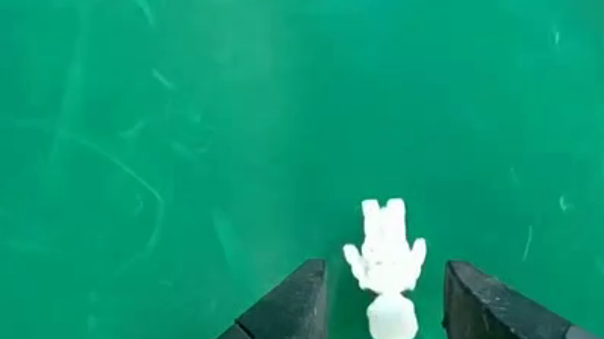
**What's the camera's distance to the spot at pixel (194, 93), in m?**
Roughly 0.156 m.

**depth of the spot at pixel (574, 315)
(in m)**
Looks like 0.113 m.

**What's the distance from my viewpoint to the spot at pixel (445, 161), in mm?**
About 133 mm from the camera.

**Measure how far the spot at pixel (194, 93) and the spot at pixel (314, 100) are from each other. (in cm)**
approx 3.7 cm

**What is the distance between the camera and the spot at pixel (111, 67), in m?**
Around 0.165 m.

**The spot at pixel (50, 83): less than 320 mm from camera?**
Yes.

